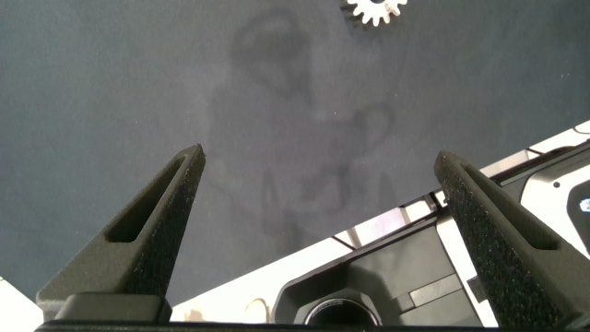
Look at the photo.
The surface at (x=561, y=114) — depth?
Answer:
274mm.
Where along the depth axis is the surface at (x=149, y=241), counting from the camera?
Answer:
77mm.
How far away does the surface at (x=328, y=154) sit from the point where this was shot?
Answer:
268mm.
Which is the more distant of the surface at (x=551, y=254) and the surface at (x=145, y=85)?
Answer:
The surface at (x=145, y=85).
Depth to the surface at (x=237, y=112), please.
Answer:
246mm.
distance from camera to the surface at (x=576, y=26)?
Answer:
245mm.
